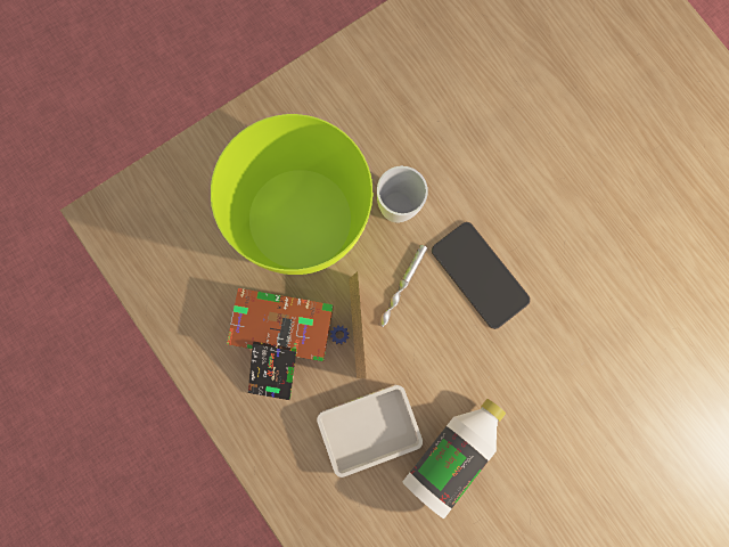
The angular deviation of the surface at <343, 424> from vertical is 90 degrees.
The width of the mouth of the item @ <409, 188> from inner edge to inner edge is 59 mm.
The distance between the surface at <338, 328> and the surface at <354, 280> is 67 mm.
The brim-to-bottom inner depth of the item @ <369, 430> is 25 mm.
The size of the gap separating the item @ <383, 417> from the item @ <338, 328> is 73 mm.
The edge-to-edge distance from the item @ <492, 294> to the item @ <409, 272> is 6 mm.
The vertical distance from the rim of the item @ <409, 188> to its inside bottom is 81 mm.
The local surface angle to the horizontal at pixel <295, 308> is 0 degrees.
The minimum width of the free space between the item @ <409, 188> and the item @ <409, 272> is 38 mm.
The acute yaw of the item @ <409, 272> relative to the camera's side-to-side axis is 61 degrees.
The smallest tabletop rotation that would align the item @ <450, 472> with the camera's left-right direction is 50 degrees.
